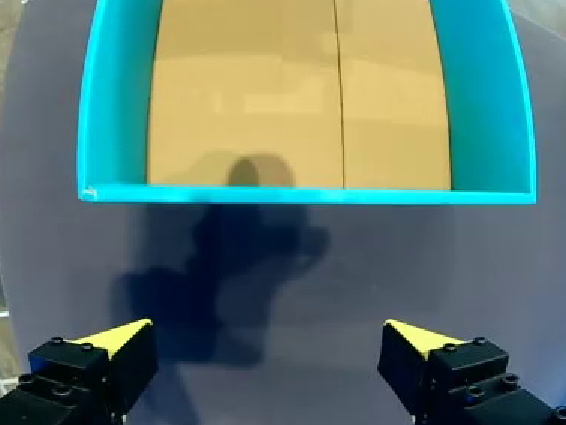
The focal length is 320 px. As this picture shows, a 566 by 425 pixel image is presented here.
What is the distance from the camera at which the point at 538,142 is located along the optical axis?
1.250 ft

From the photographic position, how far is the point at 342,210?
1.129 ft

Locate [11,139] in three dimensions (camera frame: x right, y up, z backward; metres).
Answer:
(-0.351, 0.093, -0.290)

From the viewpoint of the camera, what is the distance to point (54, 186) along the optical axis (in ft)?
0.992

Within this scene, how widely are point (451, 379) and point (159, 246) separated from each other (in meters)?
0.312

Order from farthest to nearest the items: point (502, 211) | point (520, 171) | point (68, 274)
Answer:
1. point (502, 211)
2. point (68, 274)
3. point (520, 171)

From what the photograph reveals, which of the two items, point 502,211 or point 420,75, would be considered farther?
point 502,211

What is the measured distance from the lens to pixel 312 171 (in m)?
0.336

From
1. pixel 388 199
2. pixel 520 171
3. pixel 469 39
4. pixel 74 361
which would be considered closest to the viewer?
pixel 74 361

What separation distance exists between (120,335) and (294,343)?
0.290 metres

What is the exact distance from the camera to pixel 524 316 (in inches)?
15.61

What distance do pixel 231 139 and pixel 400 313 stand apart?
287 millimetres

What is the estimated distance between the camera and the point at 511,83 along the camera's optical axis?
231 millimetres

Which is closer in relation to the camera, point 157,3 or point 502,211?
point 157,3

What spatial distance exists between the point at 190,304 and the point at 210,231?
0.086 meters

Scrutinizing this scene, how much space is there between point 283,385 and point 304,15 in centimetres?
44.7

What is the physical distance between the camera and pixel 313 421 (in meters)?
0.360

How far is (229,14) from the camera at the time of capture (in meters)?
0.311

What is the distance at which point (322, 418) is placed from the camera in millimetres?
361

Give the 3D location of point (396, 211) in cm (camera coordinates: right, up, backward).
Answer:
(13.1, 0.0, -35.2)

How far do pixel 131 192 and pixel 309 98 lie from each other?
0.223 meters

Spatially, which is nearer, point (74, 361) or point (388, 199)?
point (74, 361)

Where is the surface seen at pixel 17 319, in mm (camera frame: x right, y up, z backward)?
(-365, -152, -304)
